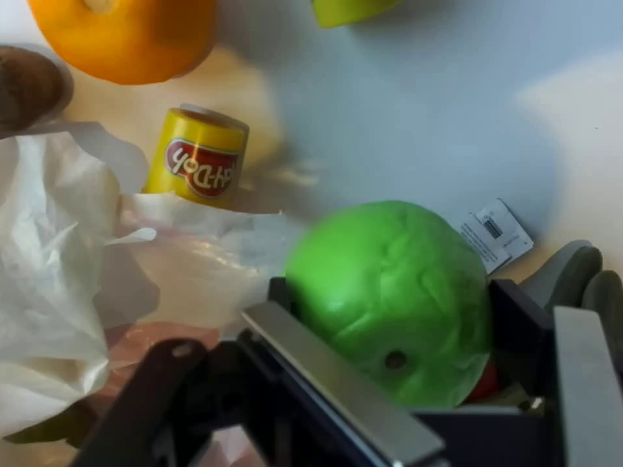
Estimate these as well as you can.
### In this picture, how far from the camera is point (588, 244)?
It's roughly 10.1 in from the lens.

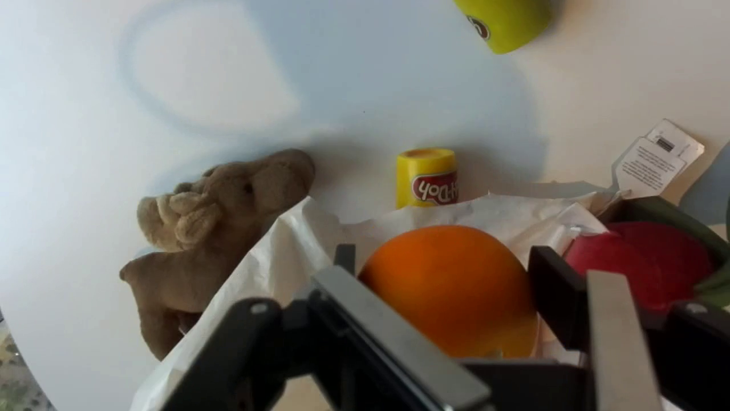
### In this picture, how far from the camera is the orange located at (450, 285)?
It's roughly 5.4 in from the lens.

